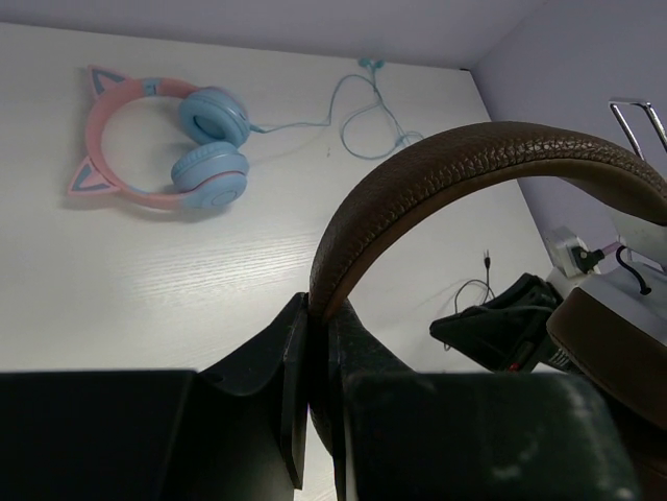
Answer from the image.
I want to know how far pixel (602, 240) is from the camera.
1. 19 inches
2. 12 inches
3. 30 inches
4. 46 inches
3. 30 inches
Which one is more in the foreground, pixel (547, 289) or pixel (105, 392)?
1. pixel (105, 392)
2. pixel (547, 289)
1. pixel (105, 392)
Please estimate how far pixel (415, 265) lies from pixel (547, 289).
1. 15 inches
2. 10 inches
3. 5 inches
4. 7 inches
2. 10 inches
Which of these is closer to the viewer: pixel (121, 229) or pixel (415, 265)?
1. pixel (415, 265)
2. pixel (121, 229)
2. pixel (121, 229)
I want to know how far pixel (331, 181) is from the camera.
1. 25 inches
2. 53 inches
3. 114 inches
1. 25 inches
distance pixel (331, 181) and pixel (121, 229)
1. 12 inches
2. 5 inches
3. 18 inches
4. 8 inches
1. 12 inches
